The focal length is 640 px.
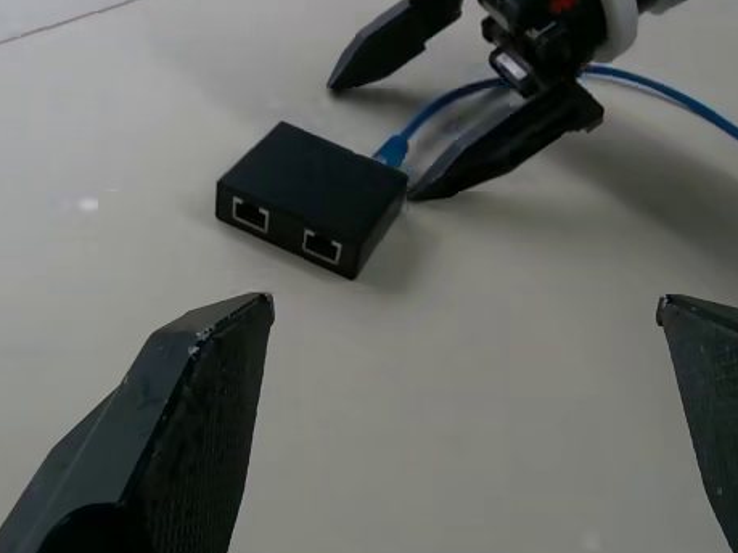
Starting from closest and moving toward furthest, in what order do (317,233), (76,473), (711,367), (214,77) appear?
(76,473) → (711,367) → (317,233) → (214,77)

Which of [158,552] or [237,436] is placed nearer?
[158,552]

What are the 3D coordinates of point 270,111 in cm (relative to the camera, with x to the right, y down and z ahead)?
(-4.3, -7.3, 28.3)

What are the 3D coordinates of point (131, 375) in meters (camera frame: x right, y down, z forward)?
(-0.026, 0.011, 0.071)

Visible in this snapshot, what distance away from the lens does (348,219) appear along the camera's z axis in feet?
0.734

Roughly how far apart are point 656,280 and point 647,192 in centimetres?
5.8

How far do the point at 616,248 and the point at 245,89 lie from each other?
179mm

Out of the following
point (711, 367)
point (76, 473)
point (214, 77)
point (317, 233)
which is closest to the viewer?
point (76, 473)

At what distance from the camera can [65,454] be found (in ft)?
0.206

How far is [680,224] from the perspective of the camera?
285 millimetres

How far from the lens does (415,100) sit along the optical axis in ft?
1.006

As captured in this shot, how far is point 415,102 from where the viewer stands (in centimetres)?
30.6

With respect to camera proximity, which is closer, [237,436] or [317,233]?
[237,436]

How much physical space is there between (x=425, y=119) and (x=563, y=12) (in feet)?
0.260

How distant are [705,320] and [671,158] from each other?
267mm

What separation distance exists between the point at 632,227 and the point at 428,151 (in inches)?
3.82

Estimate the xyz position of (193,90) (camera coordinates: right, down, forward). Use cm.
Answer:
(-7.7, -8.2, 28.2)

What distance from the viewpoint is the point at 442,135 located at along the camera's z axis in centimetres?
29.1

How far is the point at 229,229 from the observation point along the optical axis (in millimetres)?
234

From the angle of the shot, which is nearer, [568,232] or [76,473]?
[76,473]

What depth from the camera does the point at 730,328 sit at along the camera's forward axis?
0.079 meters

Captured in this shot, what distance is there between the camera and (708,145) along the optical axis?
1.098 ft

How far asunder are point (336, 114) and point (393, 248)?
8.2 centimetres
